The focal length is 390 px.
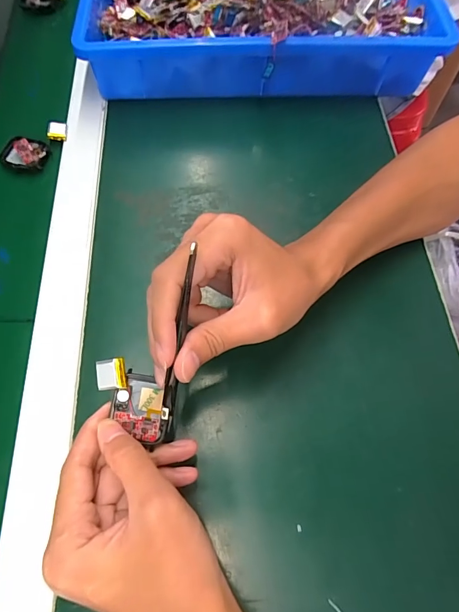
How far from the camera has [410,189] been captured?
1.059ft

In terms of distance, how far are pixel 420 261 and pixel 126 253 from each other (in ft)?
0.84

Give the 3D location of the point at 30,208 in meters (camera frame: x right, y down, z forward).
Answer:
(-0.195, -0.093, 0.370)

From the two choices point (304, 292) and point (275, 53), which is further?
point (275, 53)

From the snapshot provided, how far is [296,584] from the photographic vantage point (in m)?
0.24

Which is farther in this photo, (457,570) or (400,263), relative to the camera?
(400,263)

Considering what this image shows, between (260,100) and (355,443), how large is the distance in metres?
0.37

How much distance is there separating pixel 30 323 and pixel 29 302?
20mm

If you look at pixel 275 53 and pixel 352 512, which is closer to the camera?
pixel 352 512

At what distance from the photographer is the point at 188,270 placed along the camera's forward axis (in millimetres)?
210

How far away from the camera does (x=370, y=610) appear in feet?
0.77

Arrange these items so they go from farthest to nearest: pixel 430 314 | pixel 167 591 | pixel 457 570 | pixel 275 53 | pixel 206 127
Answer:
pixel 206 127
pixel 275 53
pixel 430 314
pixel 457 570
pixel 167 591

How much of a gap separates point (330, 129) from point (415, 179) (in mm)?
155

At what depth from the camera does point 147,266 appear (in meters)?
0.34

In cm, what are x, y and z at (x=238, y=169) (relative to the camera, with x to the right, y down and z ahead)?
(0.6, -13.5, 40.5)

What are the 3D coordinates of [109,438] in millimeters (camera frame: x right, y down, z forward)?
(-72, 79, 220)

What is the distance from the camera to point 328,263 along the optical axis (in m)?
0.27

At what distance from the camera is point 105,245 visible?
34.2 cm

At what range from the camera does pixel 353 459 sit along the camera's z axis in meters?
0.28

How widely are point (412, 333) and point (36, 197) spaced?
0.36 meters

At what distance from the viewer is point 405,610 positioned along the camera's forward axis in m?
0.24

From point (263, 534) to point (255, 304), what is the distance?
152mm

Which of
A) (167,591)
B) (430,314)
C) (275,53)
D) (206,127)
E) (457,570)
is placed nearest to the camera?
(167,591)
